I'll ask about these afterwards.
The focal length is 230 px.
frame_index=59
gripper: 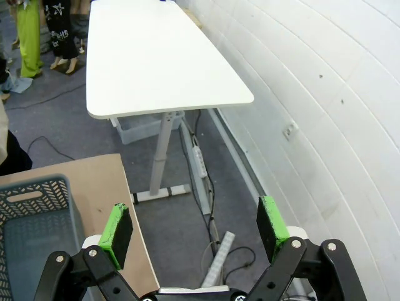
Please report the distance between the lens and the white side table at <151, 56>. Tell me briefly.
2.8 ft from the camera.

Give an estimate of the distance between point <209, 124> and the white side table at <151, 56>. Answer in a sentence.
It's about 3.8 ft.

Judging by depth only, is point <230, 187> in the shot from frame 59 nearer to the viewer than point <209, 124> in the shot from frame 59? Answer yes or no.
yes

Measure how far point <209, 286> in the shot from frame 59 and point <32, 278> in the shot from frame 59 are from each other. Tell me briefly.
About 3.5 ft, straight-line.

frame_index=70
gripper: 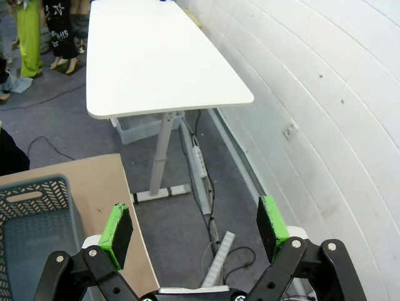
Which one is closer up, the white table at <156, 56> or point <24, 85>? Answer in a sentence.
I'd say the white table at <156, 56>.

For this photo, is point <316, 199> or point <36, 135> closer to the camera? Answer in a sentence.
I'd say point <316, 199>.

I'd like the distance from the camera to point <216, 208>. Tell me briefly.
Estimated at 5.0 ft.

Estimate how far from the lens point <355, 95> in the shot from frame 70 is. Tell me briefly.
Close to 2.8 ft.

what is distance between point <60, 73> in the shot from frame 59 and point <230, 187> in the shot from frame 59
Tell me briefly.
~6.6 ft

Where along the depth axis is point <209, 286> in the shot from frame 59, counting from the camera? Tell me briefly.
Looks like 3.8 ft.

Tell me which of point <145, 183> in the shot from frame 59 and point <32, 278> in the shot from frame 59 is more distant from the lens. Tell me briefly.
point <145, 183> in the shot from frame 59

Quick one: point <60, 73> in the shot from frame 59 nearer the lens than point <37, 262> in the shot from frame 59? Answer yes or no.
no

